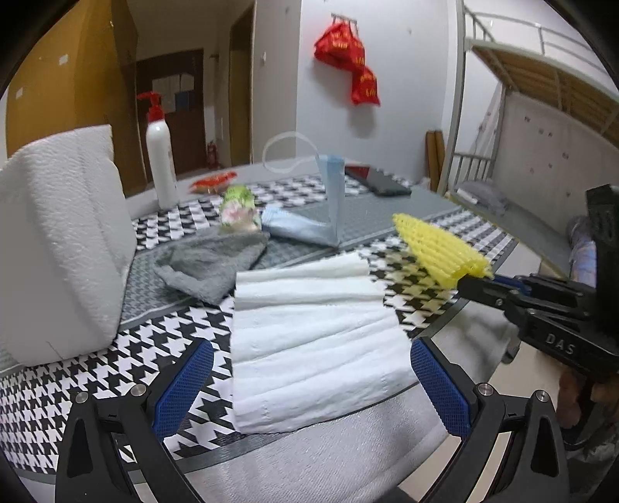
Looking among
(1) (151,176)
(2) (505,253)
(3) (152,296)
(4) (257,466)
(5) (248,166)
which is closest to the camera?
(4) (257,466)

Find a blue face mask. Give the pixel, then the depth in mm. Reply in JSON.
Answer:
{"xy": [332, 203], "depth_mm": 222}

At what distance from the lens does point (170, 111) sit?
97.60 inches

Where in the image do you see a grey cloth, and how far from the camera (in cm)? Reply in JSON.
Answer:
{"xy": [209, 263], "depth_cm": 19.7}

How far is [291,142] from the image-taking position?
1319 mm

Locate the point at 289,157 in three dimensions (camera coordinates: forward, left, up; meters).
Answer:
(1.402, 0.140, 0.716)

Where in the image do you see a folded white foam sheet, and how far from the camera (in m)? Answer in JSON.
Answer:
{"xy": [313, 341], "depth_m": 0.144}

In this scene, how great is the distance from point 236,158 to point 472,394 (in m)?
3.000

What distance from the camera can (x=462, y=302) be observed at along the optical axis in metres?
0.190

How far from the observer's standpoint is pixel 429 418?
11.1 cm

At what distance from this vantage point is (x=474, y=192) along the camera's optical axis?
1.205m

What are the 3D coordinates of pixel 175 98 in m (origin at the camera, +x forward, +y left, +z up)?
(2.396, 1.997, 2.521)

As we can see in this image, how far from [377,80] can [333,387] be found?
1842mm

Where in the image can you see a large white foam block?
(58, 247)

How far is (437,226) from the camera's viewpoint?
12.14 inches

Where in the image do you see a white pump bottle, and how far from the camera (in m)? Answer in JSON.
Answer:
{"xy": [160, 158], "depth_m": 0.276}

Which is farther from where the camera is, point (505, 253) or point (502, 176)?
point (502, 176)

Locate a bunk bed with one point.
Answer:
(542, 96)

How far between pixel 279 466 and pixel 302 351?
0.070 m

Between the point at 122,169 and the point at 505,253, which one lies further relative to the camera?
the point at 122,169

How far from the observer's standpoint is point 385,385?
123 millimetres

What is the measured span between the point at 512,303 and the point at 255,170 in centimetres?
50.7

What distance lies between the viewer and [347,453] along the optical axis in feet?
0.325
